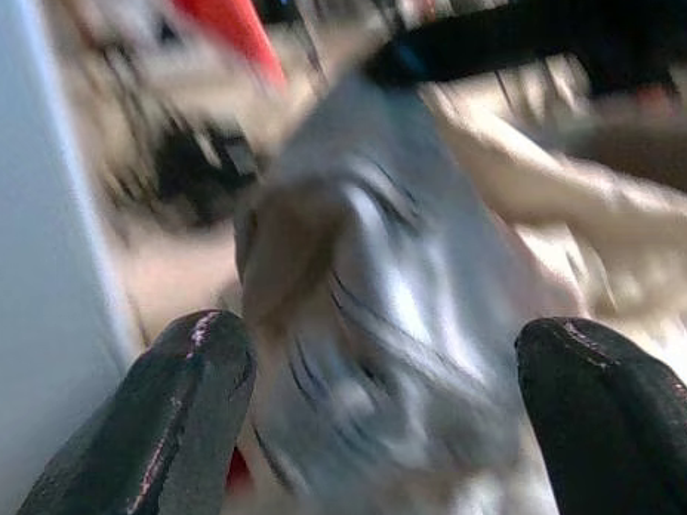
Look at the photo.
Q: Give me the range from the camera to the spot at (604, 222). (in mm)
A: 300
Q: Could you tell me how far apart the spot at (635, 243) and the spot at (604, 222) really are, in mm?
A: 25
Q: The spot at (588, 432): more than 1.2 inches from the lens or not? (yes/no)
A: Yes.
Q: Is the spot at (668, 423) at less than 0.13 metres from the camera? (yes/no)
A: Yes.
